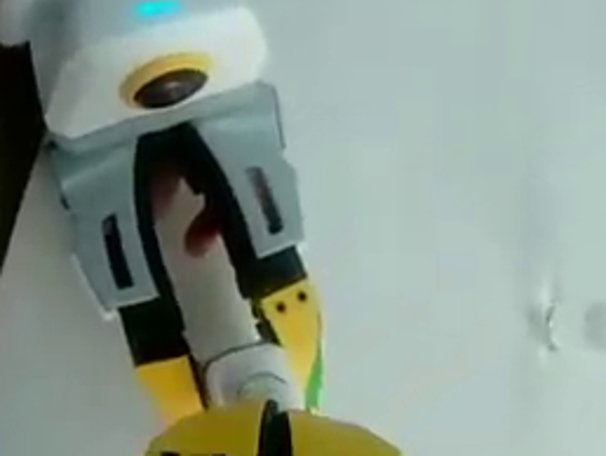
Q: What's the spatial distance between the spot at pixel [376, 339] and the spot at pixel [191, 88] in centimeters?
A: 18 cm.
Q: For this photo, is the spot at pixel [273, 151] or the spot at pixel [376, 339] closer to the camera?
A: The spot at pixel [273, 151].
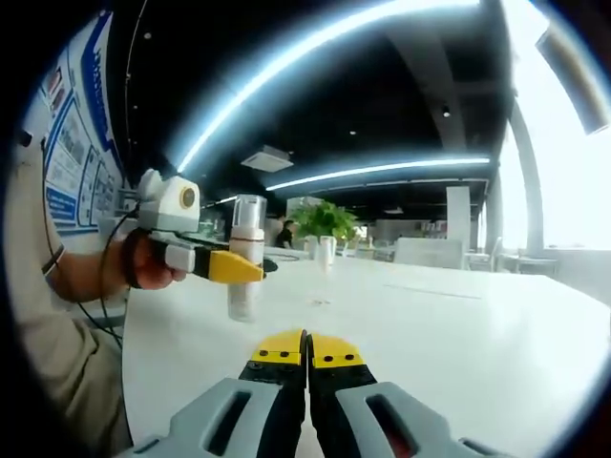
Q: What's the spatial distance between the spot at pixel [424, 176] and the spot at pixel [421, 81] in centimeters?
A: 302 cm.
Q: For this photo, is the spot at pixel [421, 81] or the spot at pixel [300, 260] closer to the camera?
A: The spot at pixel [300, 260].
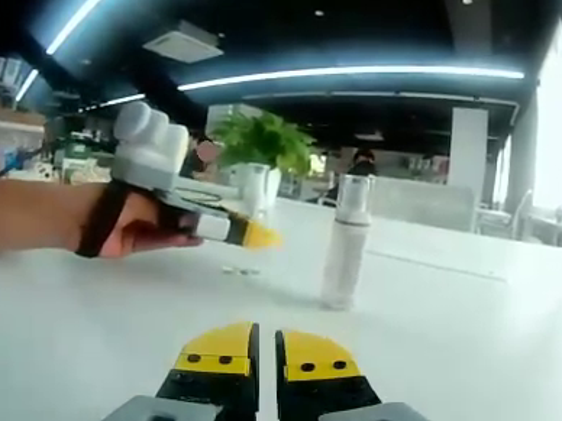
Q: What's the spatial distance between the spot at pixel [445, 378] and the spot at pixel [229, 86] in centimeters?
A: 539 cm.
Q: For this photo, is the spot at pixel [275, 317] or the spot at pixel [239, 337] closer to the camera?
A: The spot at pixel [239, 337].
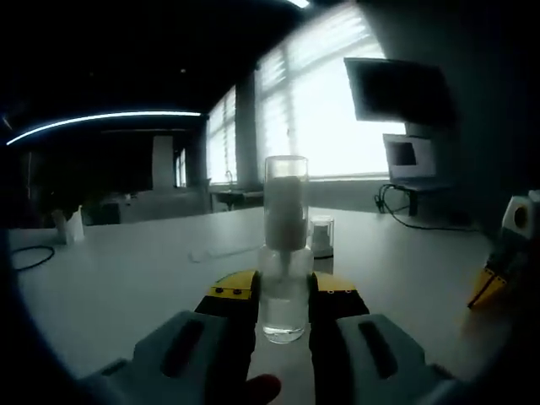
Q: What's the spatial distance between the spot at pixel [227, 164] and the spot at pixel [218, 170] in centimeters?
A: 47 cm.
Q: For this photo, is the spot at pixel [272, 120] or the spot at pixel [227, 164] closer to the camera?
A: The spot at pixel [272, 120].
